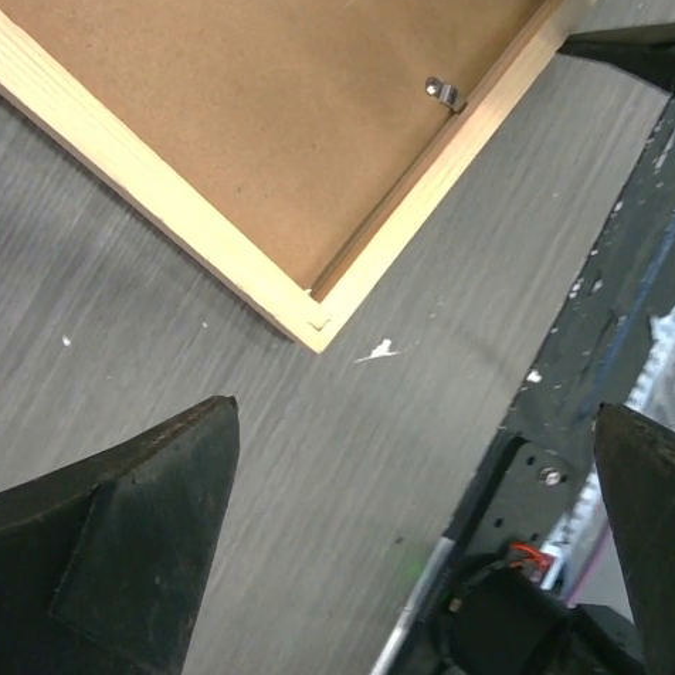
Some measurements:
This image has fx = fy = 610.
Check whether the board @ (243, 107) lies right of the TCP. No
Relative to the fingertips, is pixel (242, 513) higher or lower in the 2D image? Lower
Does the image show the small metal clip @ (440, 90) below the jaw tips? No
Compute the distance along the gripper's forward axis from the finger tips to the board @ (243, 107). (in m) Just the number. 0.11
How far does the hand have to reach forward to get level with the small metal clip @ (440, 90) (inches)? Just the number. 6
